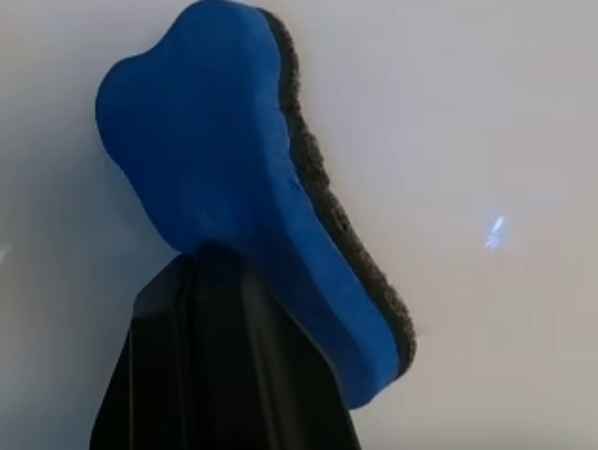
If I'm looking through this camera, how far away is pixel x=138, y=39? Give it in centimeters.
about 16.3 centimeters
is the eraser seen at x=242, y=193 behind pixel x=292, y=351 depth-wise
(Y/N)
Y
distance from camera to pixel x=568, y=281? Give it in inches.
about 5.7 inches
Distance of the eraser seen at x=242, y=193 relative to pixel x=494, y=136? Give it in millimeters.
about 50 millimeters
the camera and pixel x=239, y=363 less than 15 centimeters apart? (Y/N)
Y
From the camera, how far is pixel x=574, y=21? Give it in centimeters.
about 14.0 centimeters
